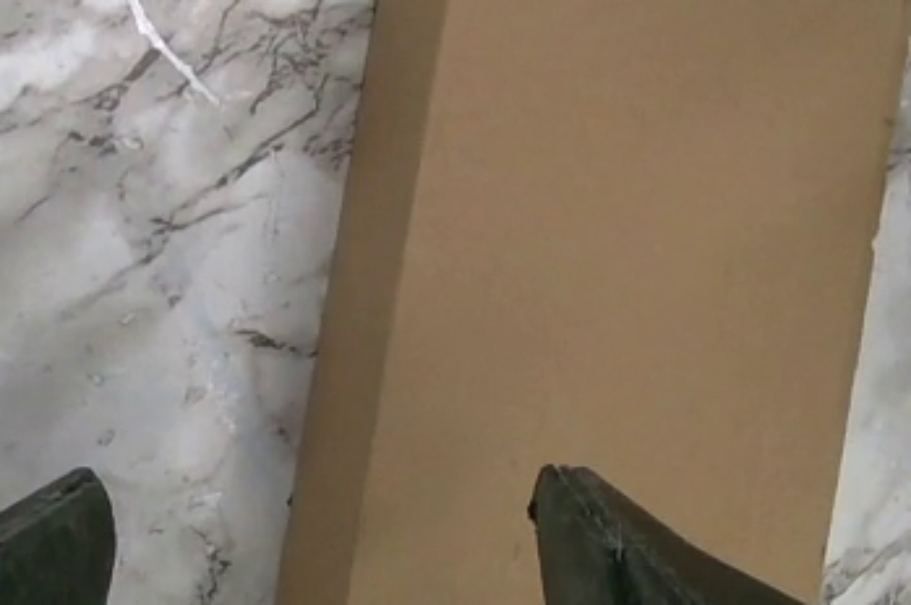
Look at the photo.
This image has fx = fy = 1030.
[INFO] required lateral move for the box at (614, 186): right
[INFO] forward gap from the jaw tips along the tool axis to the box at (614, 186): 8.2 cm
